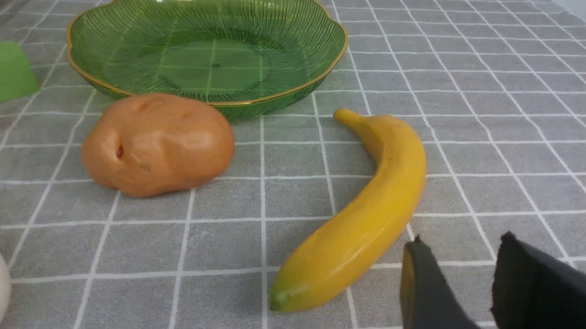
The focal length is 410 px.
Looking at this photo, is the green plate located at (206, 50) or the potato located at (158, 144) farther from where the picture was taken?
It would be the green plate.
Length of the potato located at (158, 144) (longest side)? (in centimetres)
Roughly 9.4 centimetres at its longest.
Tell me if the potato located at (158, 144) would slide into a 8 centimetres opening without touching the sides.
yep
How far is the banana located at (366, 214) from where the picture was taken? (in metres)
Estimated at 0.228 metres.
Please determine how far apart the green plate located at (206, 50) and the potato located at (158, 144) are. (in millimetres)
roughly 223 millimetres
